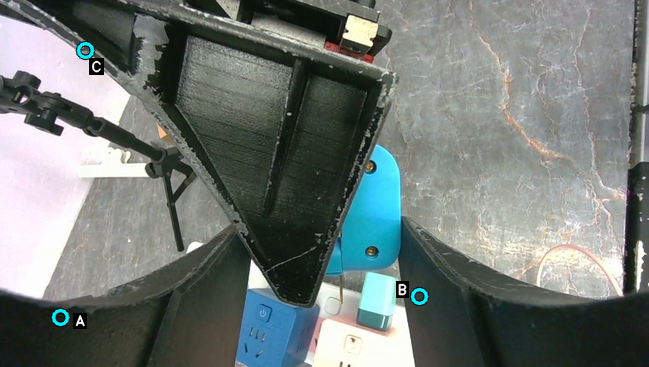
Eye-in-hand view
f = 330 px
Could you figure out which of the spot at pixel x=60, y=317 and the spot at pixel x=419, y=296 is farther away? The spot at pixel x=419, y=296.
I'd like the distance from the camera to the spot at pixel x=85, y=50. 0.076m from the camera.
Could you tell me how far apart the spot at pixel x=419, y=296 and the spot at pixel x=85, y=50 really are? 0.115m
